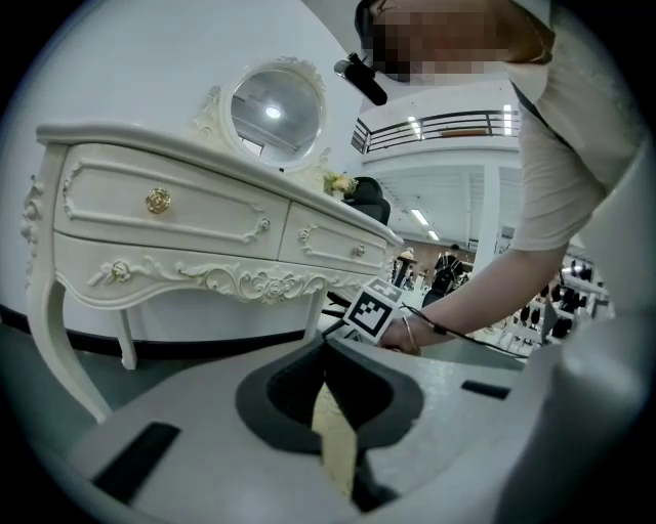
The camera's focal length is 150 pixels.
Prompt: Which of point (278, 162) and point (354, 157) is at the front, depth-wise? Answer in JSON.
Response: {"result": "point (278, 162)"}

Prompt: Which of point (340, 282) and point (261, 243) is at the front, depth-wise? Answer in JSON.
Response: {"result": "point (261, 243)"}

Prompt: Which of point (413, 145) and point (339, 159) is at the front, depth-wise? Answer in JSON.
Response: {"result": "point (339, 159)"}

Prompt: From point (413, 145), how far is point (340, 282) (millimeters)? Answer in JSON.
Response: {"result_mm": 3079}

